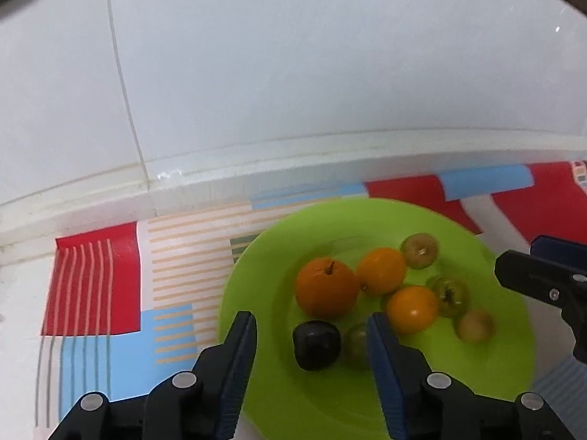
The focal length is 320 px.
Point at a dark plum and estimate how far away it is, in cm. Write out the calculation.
Location: (317, 346)
Opposite edges: (314, 319), (320, 370)
Span in the image = sqrt((320 - 314)^2 + (370 - 319)^2) = 51 px
True span: about 2.9 cm
Distance = focal length * true span / span in the image = 320 * 2.9 / 51 = 18.2 cm
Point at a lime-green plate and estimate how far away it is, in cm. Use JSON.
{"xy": [315, 437], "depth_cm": 14.6}
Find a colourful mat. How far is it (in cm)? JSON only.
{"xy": [95, 280], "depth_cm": 21.3}
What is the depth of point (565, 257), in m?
0.138
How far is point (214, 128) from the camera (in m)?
0.234
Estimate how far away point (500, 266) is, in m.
0.139
